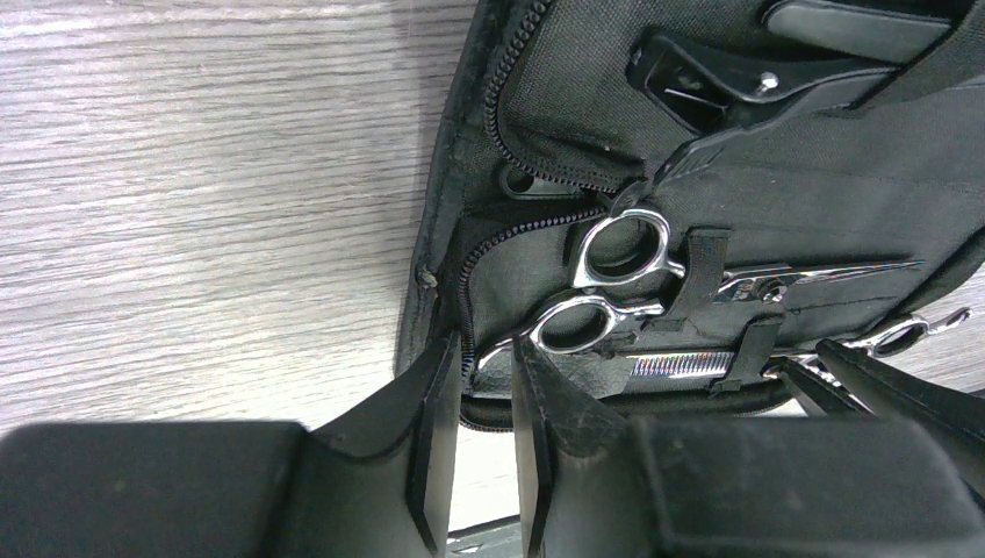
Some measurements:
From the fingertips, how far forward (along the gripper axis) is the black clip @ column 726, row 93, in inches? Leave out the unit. 0.9
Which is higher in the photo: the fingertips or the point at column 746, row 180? the point at column 746, row 180
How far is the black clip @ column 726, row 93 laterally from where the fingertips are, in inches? right: 2.2
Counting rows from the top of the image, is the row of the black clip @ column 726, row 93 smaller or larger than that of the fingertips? smaller
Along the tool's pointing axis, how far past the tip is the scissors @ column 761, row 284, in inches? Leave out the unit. 0.9
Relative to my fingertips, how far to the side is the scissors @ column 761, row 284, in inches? right: 3.7
